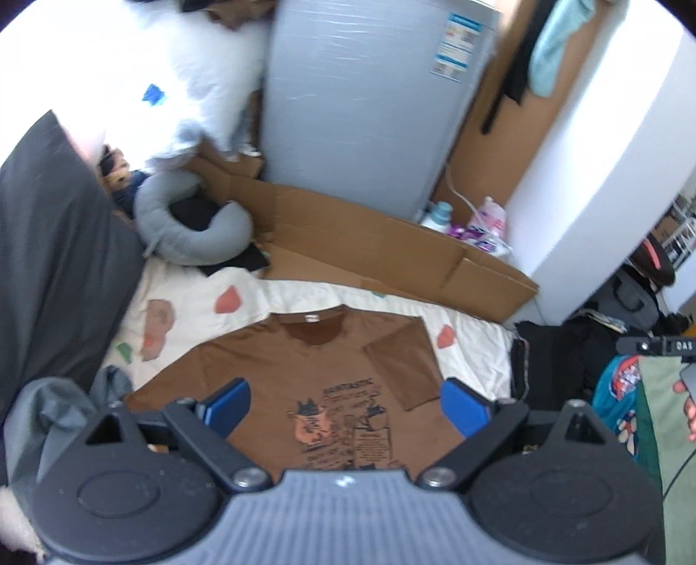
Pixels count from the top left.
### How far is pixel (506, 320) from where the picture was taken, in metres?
0.811 m.

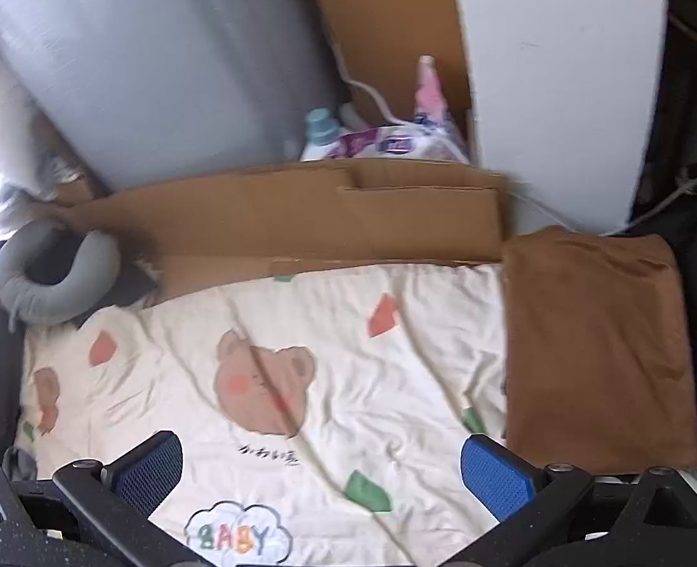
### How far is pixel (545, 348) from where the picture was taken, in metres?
0.531 m.

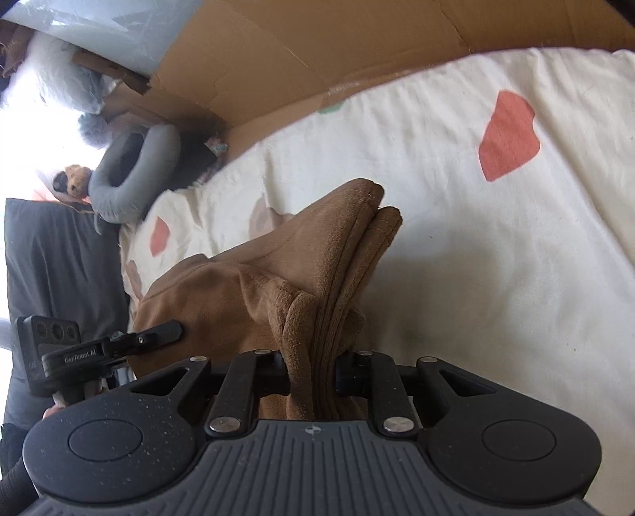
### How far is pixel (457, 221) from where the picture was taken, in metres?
0.181 m.

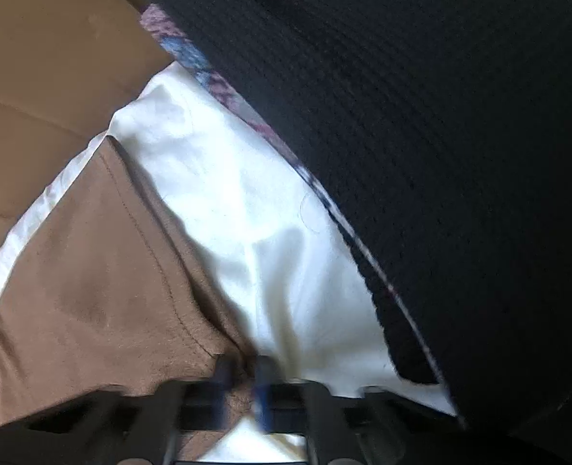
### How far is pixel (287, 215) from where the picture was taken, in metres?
0.159 m.

